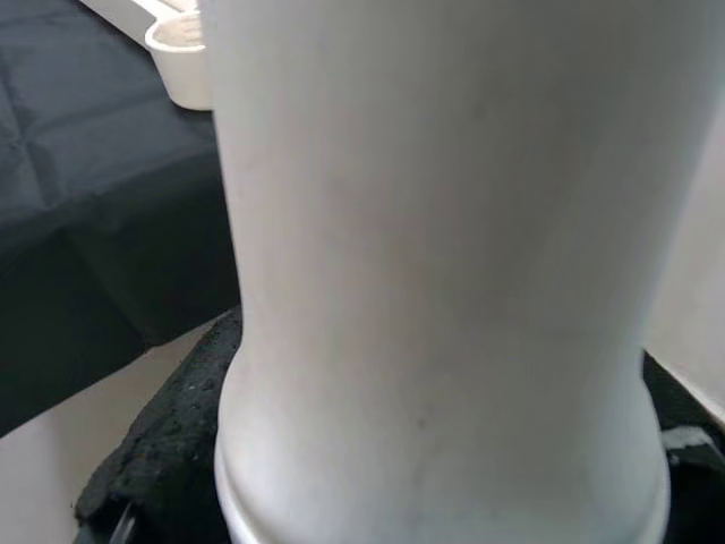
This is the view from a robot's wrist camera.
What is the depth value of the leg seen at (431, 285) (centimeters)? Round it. It's 5 cm away.
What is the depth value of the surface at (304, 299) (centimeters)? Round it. It's 6 cm away.
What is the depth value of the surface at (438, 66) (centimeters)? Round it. It's 4 cm away.
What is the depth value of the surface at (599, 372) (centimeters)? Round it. It's 6 cm away.
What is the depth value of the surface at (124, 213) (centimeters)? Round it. It's 25 cm away.
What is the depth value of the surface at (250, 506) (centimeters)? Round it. It's 6 cm away.
